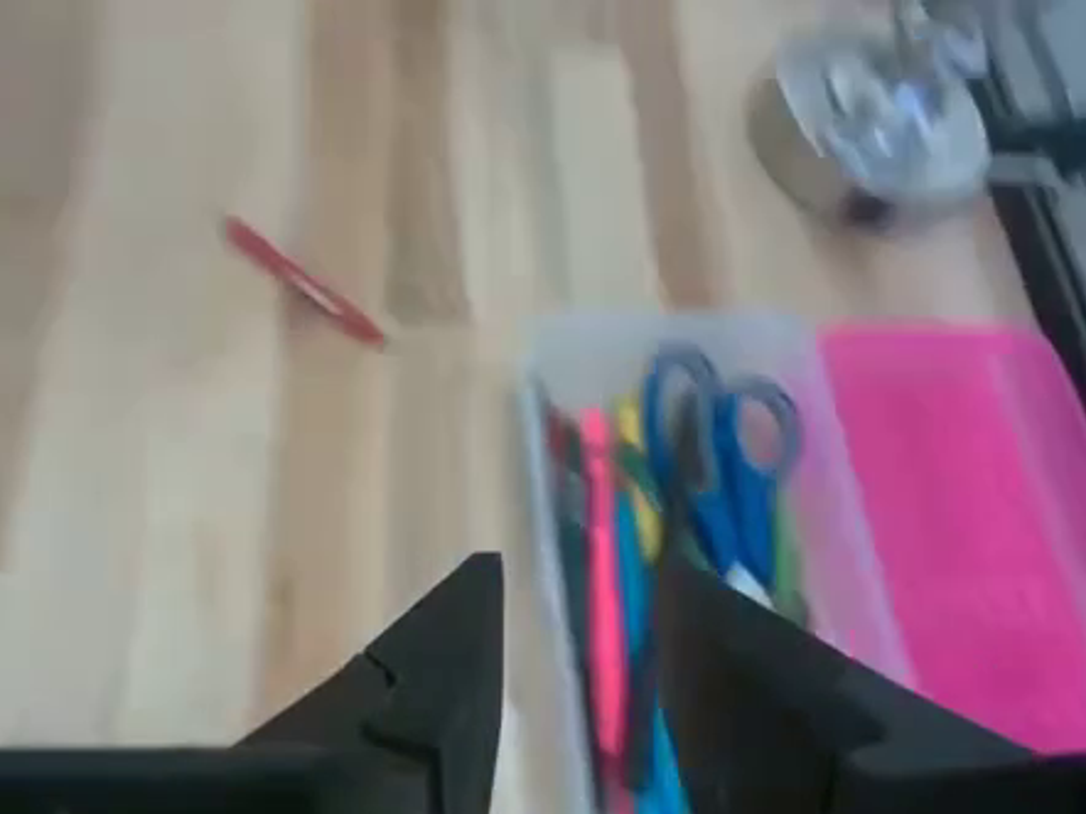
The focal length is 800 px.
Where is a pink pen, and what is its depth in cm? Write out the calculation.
Pixel: (608, 630)
Edges: (597, 408), (613, 782)
Size in pixels = √((613 - 597)² + (782 - 408)²) = 374 px
True size ≈ 14.0 cm
Depth = focal length · true size / size in pixels = 800 · 14.0 / 374 = 29.9 cm
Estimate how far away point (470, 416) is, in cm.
33.8
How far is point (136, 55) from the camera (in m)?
0.371
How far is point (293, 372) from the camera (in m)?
0.327
